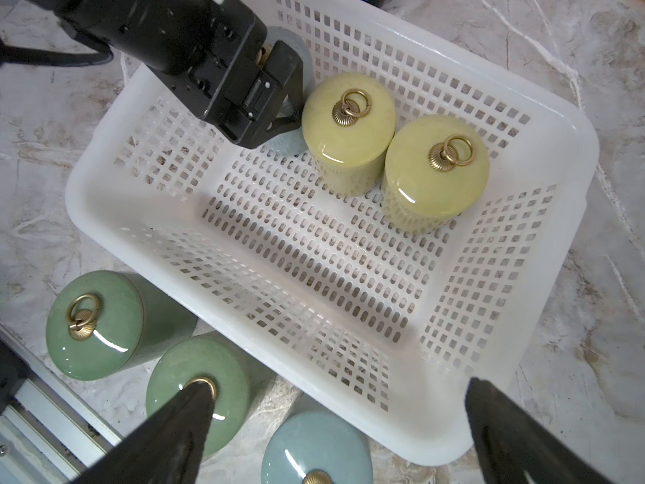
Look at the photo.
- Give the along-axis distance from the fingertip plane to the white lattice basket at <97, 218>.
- About 12.7 centimeters.
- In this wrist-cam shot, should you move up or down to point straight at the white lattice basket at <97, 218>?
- Up, as the camera sees it.
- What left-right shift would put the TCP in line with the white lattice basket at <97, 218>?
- Best guess: 18.6 centimeters to the left.
